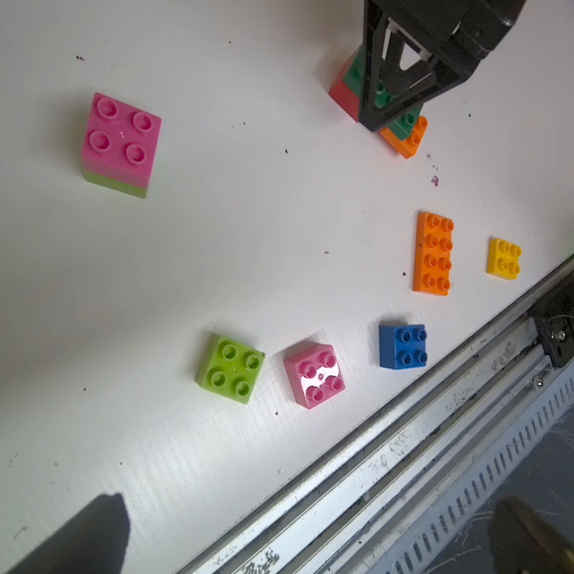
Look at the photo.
For the fingers to line up with the lime square brick at (x=233, y=361), the hand should shift 4.4 centimeters to the left.
To touch the pink square brick at (x=122, y=128), the robot must shift its gripper 9.2 centimeters to the left, 7.7 centimeters up and 14.1 centimeters forward.
Moving straight along its axis, the tool tip reaches the level of the lime square brick at (x=233, y=361) after 12.7 centimeters.
